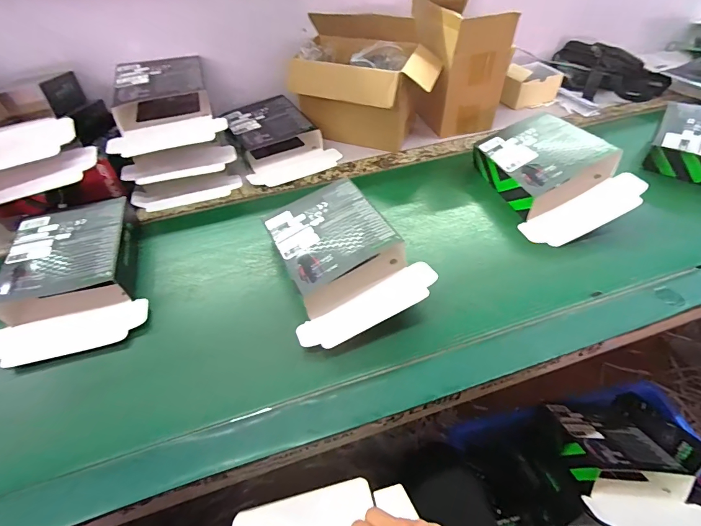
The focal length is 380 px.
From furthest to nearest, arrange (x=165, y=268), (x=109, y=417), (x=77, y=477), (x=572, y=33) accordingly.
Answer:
(x=572, y=33)
(x=165, y=268)
(x=109, y=417)
(x=77, y=477)

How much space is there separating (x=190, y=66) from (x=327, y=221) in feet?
1.608

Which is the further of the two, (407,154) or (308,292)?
(407,154)

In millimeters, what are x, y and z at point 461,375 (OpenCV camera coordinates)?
(140, 141, 472)

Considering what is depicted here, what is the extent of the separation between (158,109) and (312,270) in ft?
1.813

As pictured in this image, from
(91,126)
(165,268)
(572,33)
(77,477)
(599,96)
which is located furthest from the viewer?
(572,33)

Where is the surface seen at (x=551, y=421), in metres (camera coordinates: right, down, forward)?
(0.392, 0.309, 0.735)

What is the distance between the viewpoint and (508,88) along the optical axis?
3.008 feet

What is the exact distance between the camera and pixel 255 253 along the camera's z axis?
0.630 m

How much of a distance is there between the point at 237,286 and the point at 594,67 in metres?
1.007

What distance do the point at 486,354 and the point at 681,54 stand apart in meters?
1.328

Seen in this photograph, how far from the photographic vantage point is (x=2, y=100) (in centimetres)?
69.6

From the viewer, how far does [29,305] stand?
1.764 ft

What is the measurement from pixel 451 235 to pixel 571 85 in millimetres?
659

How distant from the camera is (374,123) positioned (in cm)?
75.4

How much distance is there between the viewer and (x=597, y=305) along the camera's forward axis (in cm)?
54.2

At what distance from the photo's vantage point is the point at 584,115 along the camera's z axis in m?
0.897

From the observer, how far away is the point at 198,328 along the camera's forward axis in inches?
21.94

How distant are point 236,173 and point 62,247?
341 millimetres

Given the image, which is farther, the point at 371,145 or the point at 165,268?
the point at 371,145

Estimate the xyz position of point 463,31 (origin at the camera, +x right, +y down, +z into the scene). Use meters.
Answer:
(0.208, -0.423, 0.700)

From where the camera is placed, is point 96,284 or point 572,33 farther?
point 572,33

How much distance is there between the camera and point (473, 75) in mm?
772
